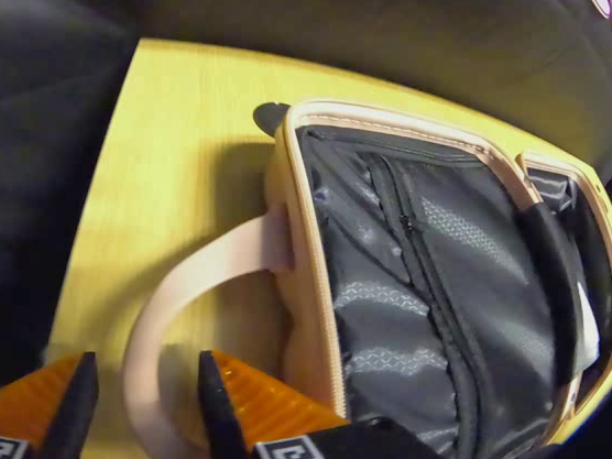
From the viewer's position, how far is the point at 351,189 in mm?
201

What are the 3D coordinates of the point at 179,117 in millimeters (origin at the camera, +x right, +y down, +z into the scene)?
(-95, -100, 253)

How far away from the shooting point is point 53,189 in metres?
0.248

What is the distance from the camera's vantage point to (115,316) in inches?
6.35

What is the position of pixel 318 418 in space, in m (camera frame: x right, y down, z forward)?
(0.011, 0.065, 0.096)

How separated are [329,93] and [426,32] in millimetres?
140

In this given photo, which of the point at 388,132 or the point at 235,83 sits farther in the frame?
the point at 235,83

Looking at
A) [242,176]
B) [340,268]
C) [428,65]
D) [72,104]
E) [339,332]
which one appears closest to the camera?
[339,332]

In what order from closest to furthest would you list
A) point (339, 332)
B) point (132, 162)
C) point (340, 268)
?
point (339, 332)
point (340, 268)
point (132, 162)

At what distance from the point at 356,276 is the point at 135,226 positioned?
0.129m

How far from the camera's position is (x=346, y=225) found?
0.184 m

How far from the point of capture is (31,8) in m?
0.170

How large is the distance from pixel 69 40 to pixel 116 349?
30.3cm

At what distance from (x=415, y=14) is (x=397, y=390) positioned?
0.341 metres

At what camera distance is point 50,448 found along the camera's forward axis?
5.6 cm

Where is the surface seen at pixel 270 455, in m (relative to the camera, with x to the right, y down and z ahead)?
(-0.001, 0.062, 0.071)

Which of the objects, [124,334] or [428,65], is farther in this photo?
[428,65]

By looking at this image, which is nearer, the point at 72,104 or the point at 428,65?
the point at 72,104

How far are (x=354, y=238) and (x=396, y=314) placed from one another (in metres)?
0.049

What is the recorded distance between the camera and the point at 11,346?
18.7 centimetres

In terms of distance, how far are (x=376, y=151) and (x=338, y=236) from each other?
0.291ft

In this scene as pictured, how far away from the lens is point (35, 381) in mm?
85

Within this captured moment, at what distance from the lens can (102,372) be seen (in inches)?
5.67
